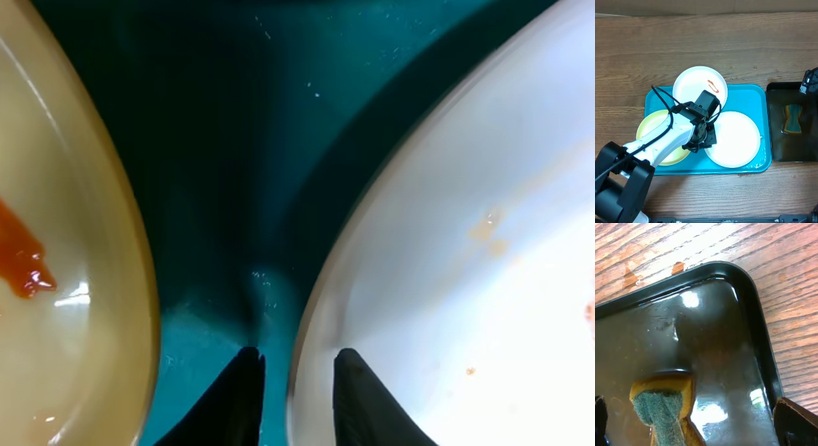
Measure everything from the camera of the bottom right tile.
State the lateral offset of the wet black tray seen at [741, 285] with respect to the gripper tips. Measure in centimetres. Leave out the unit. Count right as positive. 4.0
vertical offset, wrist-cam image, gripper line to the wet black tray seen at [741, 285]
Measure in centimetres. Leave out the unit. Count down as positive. -4.0
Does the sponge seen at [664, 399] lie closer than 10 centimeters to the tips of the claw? yes
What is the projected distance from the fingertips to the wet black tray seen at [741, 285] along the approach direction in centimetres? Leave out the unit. 8.8
